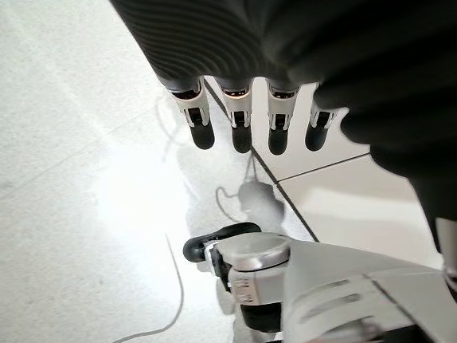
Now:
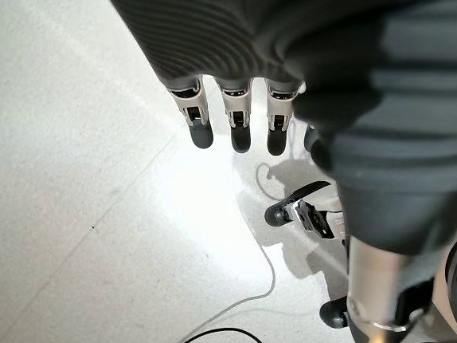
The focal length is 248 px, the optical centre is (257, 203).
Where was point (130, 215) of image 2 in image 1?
[17, 217]
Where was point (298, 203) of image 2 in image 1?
[214, 244]
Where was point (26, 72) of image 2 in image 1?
out of view
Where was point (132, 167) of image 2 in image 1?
[36, 163]
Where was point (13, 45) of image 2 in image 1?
out of view
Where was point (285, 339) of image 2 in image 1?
out of view
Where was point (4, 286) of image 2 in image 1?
out of view
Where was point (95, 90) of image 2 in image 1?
[20, 69]
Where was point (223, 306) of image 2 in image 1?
out of view
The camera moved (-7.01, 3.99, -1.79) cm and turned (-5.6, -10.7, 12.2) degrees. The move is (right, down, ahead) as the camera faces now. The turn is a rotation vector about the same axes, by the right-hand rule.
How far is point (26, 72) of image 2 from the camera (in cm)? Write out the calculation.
Match in image 1: out of view, so can't triangulate
Depth ≈ 64.9 cm
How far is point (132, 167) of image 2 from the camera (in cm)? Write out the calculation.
Match in image 1: (36, 163)
Lens distortion: small
Corrected for the turn = (36, 163) rotated by (5.6, 10.7, -12.2) degrees = (101, 183)
Disparity in x = 101 - 132 = -31 px
Pixels from centre = 101 - 257 = -156 px
Depth = (focal length · move right - pixels from centre · move ahead) / disparity = (248 · (-7.01) - (-156) · (-1.79)) / (-31) = (-1738.48 - 279.24) / (-31) = -2017.72 / (-31) = 65.1 cm
